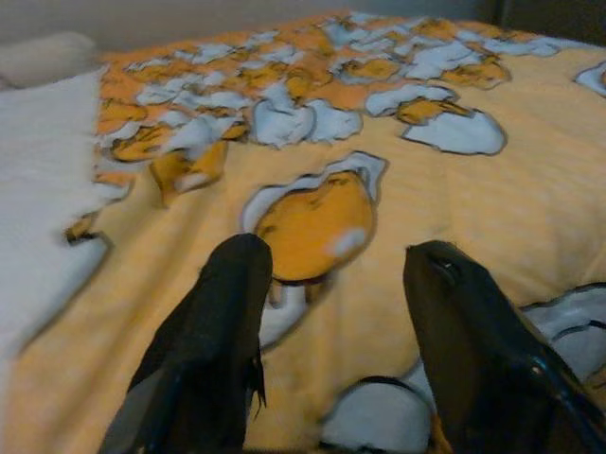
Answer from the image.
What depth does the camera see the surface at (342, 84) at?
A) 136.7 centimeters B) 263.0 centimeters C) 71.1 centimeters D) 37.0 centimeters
C) 71.1 centimeters
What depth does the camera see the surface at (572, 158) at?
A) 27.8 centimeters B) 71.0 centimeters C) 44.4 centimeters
C) 44.4 centimeters
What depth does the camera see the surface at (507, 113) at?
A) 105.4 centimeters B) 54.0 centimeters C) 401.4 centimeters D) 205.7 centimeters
B) 54.0 centimeters
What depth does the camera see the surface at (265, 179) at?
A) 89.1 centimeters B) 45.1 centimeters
B) 45.1 centimeters
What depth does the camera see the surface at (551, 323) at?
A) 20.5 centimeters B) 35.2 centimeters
B) 35.2 centimeters
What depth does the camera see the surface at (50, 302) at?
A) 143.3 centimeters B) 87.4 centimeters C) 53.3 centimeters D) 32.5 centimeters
D) 32.5 centimeters
